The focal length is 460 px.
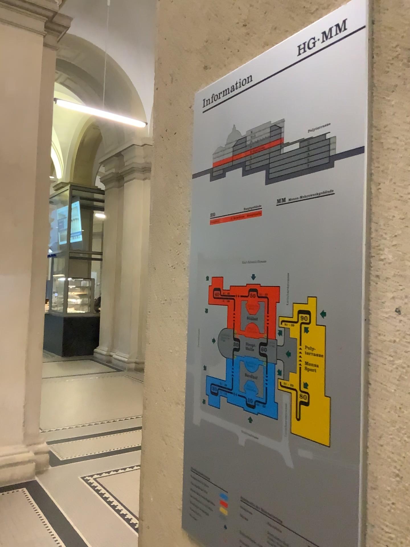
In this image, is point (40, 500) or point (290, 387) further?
point (40, 500)

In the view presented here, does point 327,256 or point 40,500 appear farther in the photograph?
point 40,500

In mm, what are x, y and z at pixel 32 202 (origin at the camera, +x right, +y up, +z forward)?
(-1512, 567, 4004)

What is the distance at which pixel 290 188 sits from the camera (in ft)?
2.38

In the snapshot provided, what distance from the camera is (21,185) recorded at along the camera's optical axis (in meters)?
3.96

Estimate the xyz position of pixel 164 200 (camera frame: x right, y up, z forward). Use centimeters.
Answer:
(-9, 16, 108)

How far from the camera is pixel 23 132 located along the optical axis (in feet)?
13.1

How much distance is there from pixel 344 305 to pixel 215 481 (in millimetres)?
438

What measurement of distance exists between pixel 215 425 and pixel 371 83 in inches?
24.7

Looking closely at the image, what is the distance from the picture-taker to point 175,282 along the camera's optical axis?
3.32ft

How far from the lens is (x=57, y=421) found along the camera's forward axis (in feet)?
15.7

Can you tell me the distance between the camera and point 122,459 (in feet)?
14.1

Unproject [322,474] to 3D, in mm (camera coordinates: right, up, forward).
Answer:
(167, -292, 643)

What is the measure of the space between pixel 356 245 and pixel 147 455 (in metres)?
0.74

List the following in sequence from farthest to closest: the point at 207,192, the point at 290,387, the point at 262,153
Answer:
the point at 207,192 > the point at 262,153 > the point at 290,387

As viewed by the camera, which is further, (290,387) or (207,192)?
(207,192)

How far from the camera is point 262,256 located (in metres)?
0.77

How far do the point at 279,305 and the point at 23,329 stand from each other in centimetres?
367

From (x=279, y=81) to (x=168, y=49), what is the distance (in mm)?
445

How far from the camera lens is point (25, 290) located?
397 cm

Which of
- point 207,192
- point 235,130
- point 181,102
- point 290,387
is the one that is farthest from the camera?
point 181,102

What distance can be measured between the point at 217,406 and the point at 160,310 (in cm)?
29

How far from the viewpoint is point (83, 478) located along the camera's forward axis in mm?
3873
